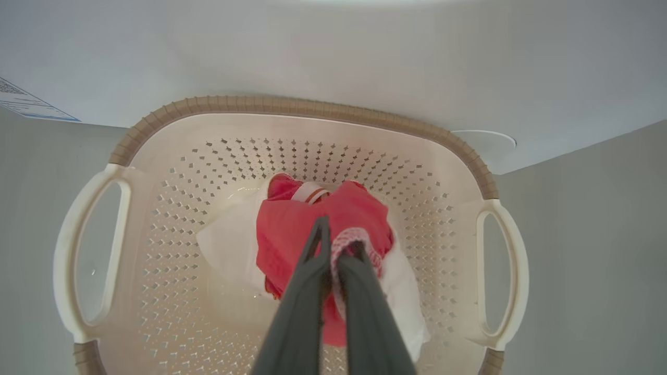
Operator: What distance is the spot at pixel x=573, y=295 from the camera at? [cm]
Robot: The camera is 42.3 centimeters from the spot at pixel x=573, y=295.
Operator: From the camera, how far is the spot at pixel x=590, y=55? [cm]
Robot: I'd estimate 15.3 centimeters.
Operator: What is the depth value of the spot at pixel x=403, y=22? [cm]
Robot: 14.6 centimeters.
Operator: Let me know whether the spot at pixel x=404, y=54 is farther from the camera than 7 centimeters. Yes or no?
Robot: yes
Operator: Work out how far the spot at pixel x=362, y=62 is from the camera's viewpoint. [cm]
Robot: I'd say 18.3 centimeters.
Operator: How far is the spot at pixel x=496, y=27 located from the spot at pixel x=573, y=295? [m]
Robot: Estimated: 0.501 meters.
